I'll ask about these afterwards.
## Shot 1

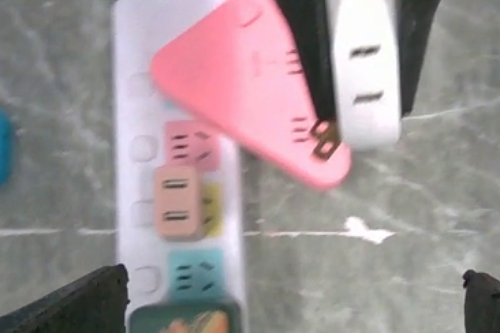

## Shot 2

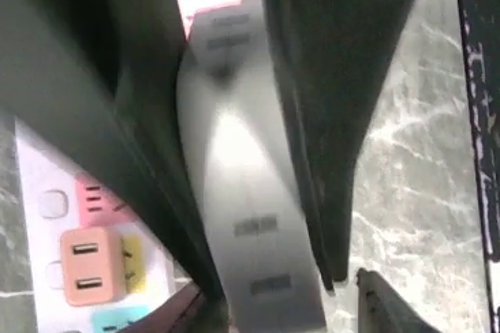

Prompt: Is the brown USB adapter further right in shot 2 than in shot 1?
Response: no

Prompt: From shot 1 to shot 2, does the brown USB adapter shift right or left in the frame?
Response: left

